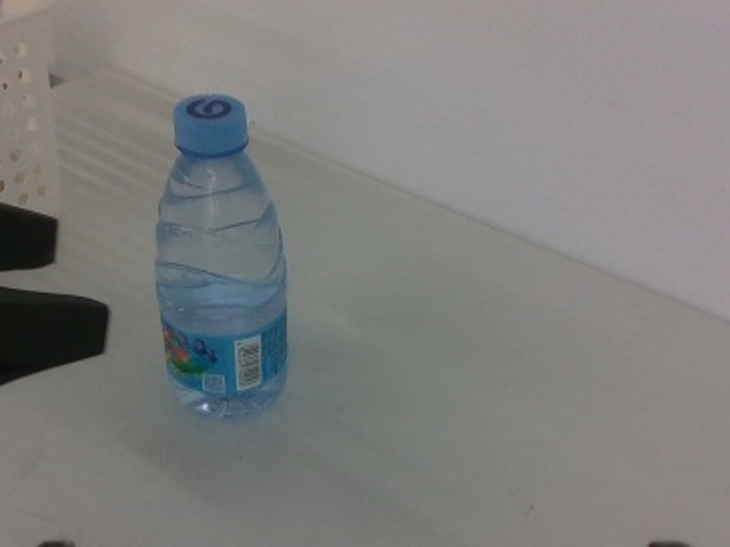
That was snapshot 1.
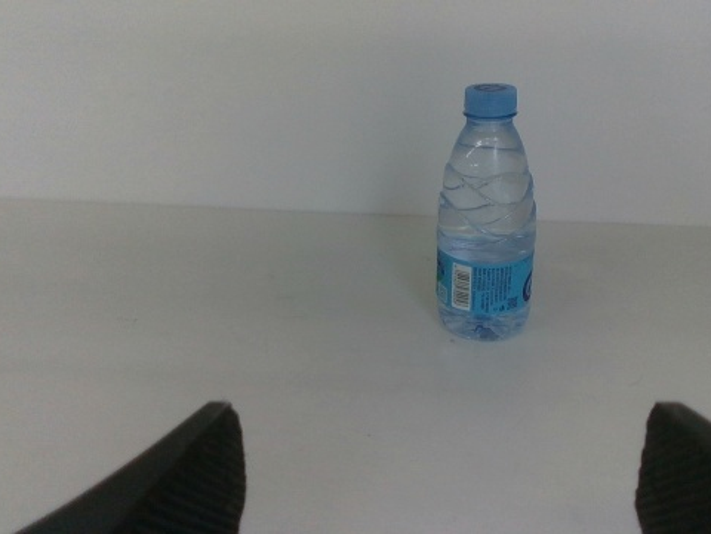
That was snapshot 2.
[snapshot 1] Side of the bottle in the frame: left.
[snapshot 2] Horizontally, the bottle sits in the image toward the right.
